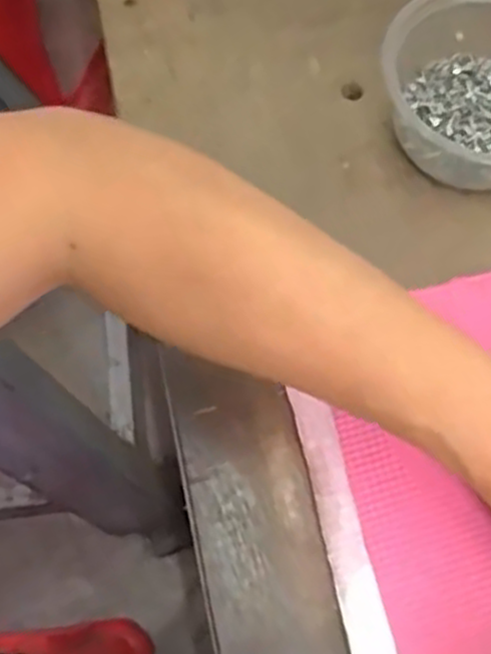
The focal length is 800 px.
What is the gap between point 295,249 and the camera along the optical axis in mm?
296

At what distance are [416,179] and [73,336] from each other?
2.505ft

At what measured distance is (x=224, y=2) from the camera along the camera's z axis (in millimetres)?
496

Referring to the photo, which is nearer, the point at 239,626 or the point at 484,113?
the point at 239,626

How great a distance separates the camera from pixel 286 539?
1.256 feet

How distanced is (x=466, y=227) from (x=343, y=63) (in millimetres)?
129

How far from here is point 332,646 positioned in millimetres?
368

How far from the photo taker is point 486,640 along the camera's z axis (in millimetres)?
359

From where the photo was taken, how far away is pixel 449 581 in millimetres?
369

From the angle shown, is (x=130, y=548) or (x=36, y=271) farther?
(x=130, y=548)

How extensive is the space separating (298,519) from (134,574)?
71.0 cm

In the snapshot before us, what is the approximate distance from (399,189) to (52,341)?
77.0cm

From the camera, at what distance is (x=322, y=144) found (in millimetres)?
460

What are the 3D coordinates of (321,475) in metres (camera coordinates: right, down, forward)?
(0.036, 0.071, 0.383)

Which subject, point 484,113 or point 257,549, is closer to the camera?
point 257,549

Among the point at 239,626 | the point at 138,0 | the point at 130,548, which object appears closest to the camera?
the point at 239,626

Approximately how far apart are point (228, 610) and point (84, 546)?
2.353 ft

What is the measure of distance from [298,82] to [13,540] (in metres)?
0.77

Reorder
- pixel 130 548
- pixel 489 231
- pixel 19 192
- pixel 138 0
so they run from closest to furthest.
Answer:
pixel 19 192 → pixel 489 231 → pixel 138 0 → pixel 130 548

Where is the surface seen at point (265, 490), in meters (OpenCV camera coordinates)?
(0.010, 0.080, 0.391)

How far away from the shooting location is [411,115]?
44.2 cm

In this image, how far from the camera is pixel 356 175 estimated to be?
45.5 centimetres

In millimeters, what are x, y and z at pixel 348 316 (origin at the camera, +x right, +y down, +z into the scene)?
(39, -4, 300)
